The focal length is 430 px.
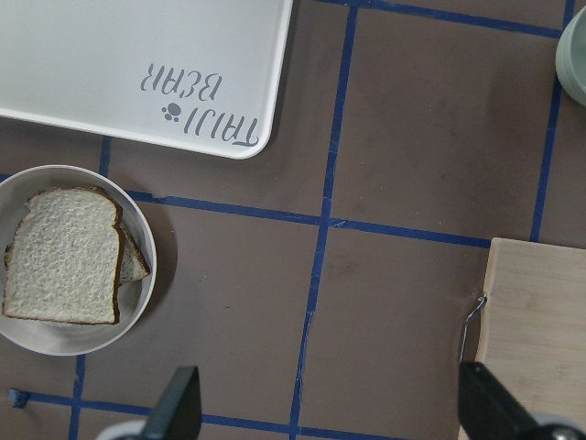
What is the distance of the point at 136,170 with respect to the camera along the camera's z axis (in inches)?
18.17

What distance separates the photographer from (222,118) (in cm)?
45.8

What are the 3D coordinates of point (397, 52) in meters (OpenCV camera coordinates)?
(0.111, -0.180, 0.459)

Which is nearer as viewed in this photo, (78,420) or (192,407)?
(192,407)

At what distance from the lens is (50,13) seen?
1.459ft

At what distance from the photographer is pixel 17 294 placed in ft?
1.38

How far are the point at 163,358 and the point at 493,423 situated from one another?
420 mm

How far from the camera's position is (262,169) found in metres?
0.46

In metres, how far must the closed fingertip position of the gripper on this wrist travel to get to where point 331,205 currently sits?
0.32

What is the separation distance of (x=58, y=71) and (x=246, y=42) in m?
0.20

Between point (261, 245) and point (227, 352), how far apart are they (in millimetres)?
126

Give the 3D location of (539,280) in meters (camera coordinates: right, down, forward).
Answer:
(0.266, 0.065, 0.462)

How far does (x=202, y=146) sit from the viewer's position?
1.500 ft

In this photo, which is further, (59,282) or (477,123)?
(477,123)

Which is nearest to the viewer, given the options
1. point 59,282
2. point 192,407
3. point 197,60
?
point 192,407

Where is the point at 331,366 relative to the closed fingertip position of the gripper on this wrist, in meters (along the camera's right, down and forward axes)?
(0.030, 0.106, 0.317)

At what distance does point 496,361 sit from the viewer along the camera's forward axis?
46.4 centimetres

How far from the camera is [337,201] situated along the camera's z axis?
0.47 meters

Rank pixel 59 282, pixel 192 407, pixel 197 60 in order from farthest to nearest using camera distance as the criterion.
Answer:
1. pixel 197 60
2. pixel 59 282
3. pixel 192 407

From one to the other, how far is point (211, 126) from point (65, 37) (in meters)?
0.18

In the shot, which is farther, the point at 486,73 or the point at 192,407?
the point at 486,73

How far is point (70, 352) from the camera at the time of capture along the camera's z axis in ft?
1.47

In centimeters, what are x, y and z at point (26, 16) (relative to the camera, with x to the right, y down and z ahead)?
(-28.3, -21.4, 44.4)

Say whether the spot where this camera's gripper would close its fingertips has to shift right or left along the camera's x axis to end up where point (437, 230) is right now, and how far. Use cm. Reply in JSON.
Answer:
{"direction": "right", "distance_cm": 14.6}

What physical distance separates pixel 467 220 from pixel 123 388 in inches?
16.77

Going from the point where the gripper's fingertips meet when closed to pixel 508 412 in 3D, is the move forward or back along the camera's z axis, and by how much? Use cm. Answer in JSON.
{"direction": "back", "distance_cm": 4.8}

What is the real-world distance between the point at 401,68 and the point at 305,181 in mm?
160
